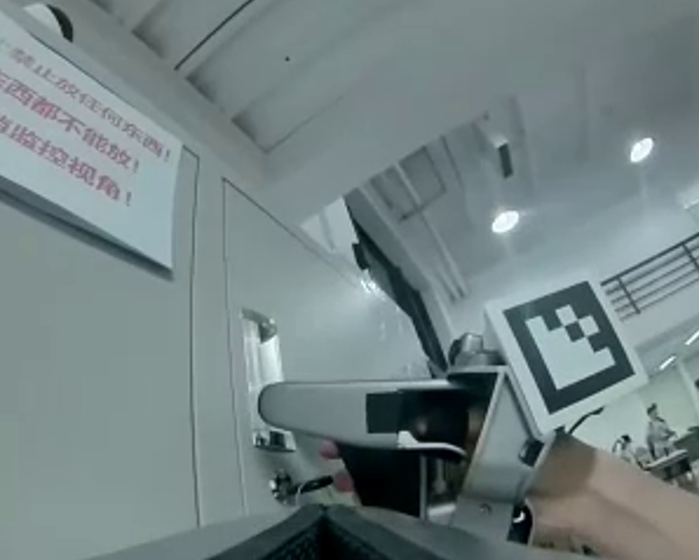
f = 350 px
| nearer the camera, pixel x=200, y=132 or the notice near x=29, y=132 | The notice near x=29, y=132 |
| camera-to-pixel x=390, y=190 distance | 461 centimeters |
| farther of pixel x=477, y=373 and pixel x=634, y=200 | Pixel x=634, y=200 |
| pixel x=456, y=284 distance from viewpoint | 602 centimeters |
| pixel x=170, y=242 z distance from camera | 22 centimeters |
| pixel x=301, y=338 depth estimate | 31 centimeters |
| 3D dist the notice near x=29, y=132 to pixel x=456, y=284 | 620 centimeters |
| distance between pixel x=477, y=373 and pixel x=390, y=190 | 465 centimeters |
